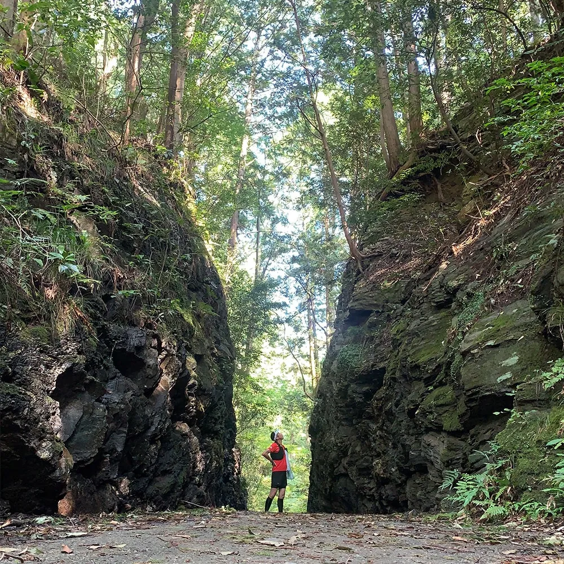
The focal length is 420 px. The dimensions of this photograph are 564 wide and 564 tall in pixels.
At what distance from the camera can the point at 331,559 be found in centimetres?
264

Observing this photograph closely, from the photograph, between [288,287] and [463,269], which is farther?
[288,287]

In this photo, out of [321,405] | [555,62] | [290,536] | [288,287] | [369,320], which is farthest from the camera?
[288,287]

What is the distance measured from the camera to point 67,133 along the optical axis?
7.23 meters

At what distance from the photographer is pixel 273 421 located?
22625 mm

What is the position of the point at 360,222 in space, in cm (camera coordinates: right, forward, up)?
(253, 1344, 192)

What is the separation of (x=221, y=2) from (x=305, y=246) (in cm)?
1339

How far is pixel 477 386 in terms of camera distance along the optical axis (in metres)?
5.97

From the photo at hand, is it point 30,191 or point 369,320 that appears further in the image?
point 369,320

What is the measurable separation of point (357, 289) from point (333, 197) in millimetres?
5974

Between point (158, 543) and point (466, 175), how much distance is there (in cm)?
1110

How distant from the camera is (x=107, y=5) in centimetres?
997

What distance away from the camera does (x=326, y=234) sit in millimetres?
25812

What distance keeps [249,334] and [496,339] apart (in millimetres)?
14422

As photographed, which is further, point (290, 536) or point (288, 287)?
point (288, 287)

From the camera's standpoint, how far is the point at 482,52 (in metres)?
10.8

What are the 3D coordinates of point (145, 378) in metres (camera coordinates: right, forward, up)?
(-2.27, 6.96, -1.60)

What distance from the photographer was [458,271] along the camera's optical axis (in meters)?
8.34

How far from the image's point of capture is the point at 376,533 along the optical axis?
4.01 metres

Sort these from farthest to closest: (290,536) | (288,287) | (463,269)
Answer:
(288,287)
(463,269)
(290,536)

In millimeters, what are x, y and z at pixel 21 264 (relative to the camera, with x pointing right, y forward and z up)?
(-3108, 4984, 212)

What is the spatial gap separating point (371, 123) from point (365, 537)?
14.5 metres

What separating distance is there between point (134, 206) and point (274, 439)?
5.99 m
